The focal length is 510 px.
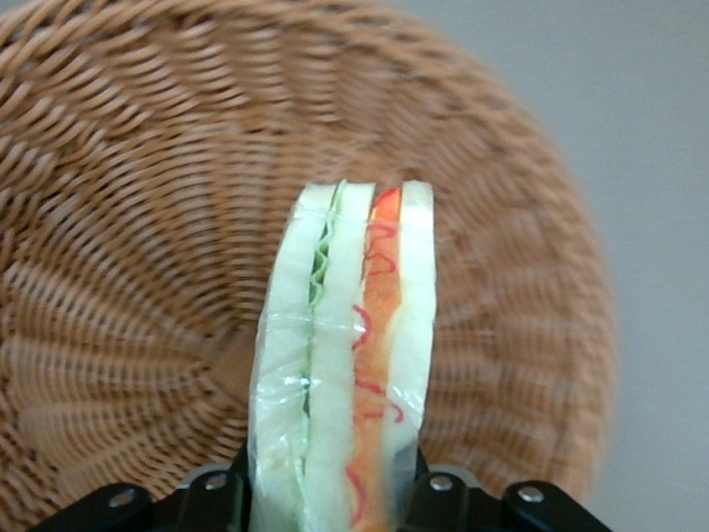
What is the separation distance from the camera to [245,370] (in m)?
0.232

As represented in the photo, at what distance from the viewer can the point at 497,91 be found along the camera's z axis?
0.597 feet

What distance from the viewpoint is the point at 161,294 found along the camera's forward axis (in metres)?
0.228

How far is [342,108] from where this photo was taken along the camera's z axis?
210mm

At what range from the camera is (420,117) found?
0.198 m

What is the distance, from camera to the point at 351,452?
0.403 feet

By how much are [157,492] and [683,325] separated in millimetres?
269

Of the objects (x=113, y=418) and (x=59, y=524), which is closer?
(x=59, y=524)

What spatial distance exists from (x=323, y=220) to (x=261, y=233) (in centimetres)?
8.7

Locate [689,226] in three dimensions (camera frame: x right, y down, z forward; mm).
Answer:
(166, -20, 244)

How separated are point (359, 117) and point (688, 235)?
0.567 feet

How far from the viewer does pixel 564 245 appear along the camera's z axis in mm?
191

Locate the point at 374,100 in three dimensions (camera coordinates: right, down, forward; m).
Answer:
(0.008, -0.065, 0.201)

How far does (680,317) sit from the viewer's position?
249mm

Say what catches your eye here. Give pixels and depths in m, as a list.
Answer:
- basket (109, 260): 0.225 m
- sandwich (345, 391): 0.128 m

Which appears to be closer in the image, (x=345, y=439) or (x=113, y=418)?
(x=345, y=439)

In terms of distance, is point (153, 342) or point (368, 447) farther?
point (153, 342)

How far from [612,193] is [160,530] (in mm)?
232
